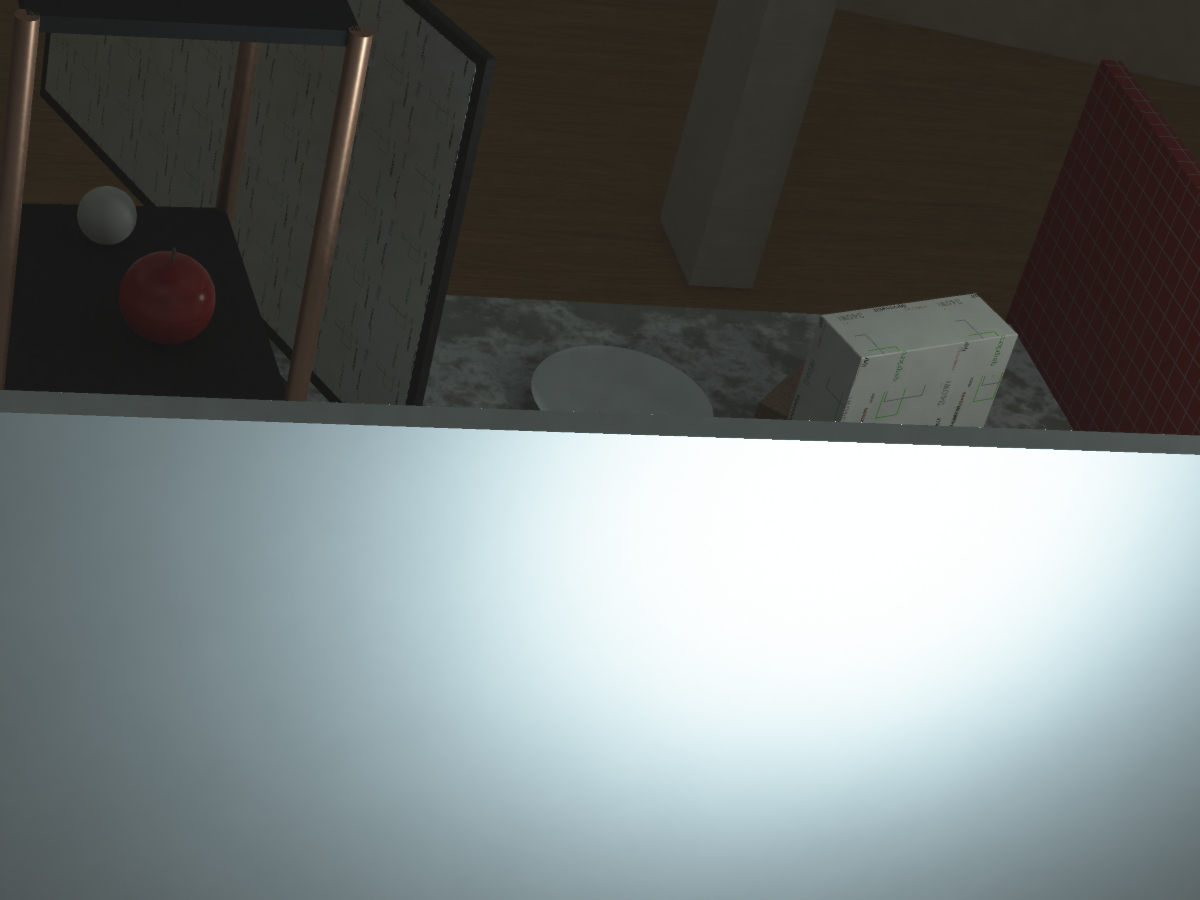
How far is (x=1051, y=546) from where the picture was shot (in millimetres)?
1602

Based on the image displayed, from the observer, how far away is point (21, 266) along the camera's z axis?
171.6cm

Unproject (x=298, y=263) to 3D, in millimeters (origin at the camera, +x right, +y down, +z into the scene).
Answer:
(-226, -140, 1925)

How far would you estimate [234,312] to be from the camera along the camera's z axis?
5.664ft

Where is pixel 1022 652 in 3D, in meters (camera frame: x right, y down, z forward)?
(0.272, 0.130, 1.656)

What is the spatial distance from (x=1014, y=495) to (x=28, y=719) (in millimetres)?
604

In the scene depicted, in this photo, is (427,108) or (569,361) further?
(569,361)

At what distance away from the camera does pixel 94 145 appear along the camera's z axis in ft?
7.025

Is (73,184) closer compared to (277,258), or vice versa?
(277,258)

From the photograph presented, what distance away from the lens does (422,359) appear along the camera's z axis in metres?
1.822

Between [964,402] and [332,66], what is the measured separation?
60.9 cm

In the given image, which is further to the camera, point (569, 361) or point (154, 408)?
point (569, 361)

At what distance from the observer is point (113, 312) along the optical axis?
66.79 inches

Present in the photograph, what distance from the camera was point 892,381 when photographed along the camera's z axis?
2.041 meters

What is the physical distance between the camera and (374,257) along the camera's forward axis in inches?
72.45

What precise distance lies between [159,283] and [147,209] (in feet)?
0.580

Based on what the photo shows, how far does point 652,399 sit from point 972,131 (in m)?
2.247
